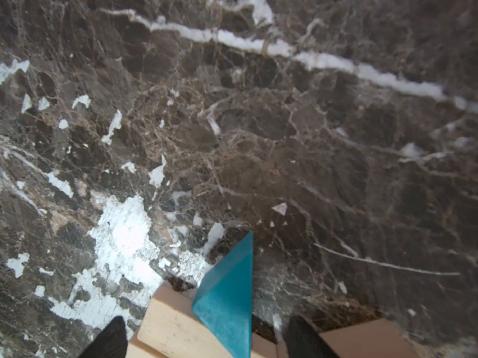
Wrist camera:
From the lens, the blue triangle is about eleven centimetres away.
